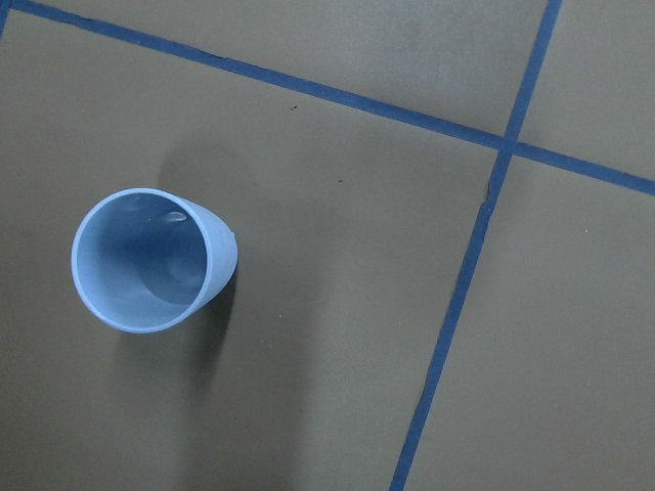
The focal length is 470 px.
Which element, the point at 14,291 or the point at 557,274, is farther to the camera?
the point at 14,291

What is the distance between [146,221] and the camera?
321mm

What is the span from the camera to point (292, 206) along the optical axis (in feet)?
1.167

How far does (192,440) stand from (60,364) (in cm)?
12.0

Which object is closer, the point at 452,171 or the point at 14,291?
the point at 452,171

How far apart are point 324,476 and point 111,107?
325 millimetres

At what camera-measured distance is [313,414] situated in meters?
0.359

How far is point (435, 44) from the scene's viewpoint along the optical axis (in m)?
0.347

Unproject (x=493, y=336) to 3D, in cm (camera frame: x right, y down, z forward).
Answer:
(12.2, 6.8, 34.9)

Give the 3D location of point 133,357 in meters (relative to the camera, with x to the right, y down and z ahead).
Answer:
(-0.151, 0.088, 0.366)

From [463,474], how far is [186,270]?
0.257 m

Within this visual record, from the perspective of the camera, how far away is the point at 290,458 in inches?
14.21

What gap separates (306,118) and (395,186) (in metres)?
0.084

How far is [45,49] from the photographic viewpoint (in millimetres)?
364

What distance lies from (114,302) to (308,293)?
135 millimetres

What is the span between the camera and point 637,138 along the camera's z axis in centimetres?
34.0

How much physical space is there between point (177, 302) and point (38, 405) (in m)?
0.158

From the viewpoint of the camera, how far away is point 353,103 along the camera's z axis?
0.351 meters

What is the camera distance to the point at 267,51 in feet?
1.161

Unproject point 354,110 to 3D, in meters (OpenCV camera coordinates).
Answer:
(0.019, -0.099, 0.351)
